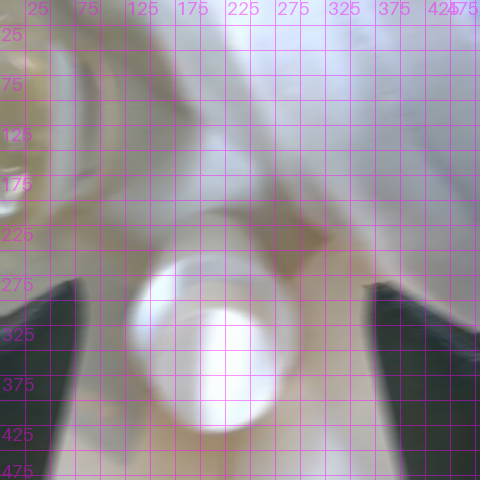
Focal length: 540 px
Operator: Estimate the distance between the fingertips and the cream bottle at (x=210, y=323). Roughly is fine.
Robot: 4 centimeters, roughly.
